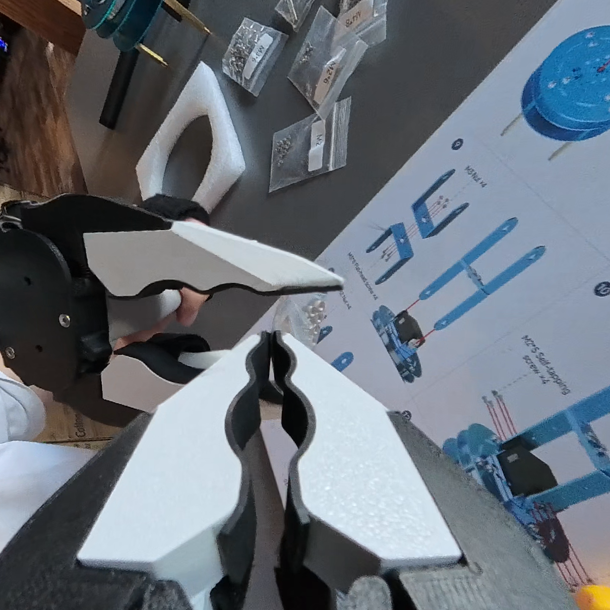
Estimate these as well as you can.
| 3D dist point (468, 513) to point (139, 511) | 5.9 centimeters. |
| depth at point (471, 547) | 6.3 centimeters. |
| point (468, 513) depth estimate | 6.9 centimeters. |
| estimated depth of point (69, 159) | 430.4 centimeters. |
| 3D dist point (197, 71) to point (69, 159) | 478.4 centimeters. |
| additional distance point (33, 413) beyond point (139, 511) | 27.4 centimeters. |
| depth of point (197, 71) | 36.3 centimeters. |
